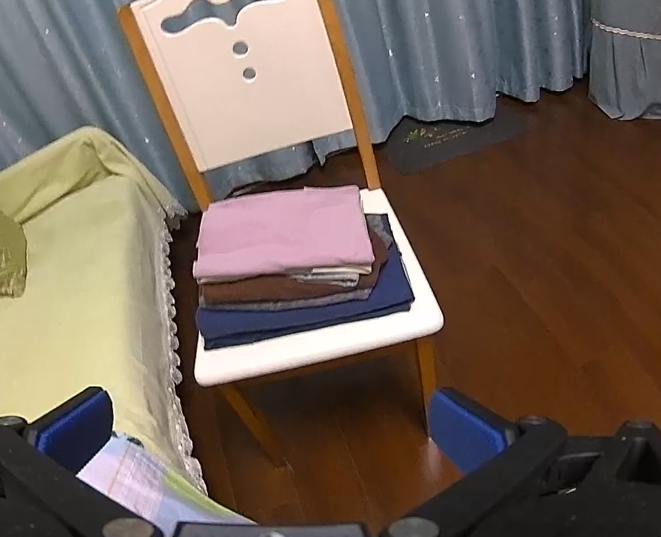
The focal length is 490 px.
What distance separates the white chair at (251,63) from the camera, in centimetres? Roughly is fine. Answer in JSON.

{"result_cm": 77}

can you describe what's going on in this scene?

a wooden chair with a white seat and back stands on a dark wood floor, holding a pile of folded fabric with a pink piece on top. to the left is a sofa with a pale green cover, and blue curtains hang behind. the gripper's two jaws with blue pads show at the bottom.

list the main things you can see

chair, folded fabrics, sofa, curtains, wood floor, dark mat, checked cloth, gripper jaws

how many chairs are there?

there's one chair.

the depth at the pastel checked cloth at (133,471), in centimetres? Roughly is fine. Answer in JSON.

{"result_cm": 55}

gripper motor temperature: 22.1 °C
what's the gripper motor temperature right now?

22.1 °c

